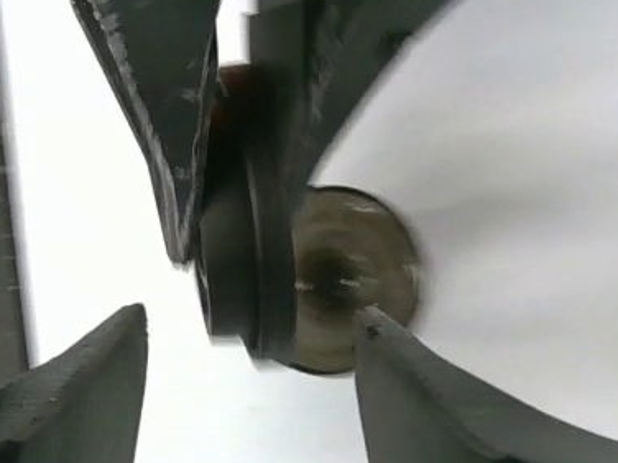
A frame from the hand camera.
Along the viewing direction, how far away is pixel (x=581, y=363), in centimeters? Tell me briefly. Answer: The image puts pixel (x=581, y=363) at a depth of 38.2 cm.
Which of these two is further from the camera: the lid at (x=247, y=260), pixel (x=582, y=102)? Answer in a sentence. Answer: Checking the lid at (x=247, y=260) against pixel (x=582, y=102), the farther from the camera turns out to be pixel (x=582, y=102).
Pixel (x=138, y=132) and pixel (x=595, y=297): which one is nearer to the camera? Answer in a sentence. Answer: Between pixel (x=595, y=297) and pixel (x=138, y=132), the nearer to the camera turns out to be pixel (x=138, y=132).
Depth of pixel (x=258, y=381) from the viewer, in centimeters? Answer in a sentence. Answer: From where the picture was taken, pixel (x=258, y=381) is about 38.8 cm away.
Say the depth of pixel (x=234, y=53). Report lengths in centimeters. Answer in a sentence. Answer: Relative to the camera, pixel (x=234, y=53) sits at a depth of 41.1 cm.
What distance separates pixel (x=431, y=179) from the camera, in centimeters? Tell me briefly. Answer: Pixel (x=431, y=179) is at a depth of 39.7 cm.
